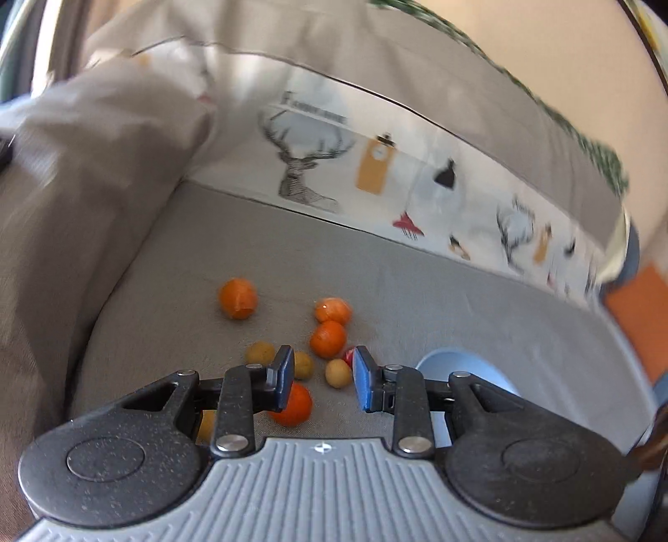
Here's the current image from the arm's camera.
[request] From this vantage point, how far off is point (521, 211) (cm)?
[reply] 70.8 cm
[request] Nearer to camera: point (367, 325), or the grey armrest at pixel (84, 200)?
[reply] the grey armrest at pixel (84, 200)
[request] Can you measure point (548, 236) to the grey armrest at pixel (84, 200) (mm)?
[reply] 1041 mm
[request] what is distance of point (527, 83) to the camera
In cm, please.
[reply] 63.5 cm
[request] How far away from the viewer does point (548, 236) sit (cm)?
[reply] 76.5 cm
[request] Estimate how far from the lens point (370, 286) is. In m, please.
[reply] 0.442 m
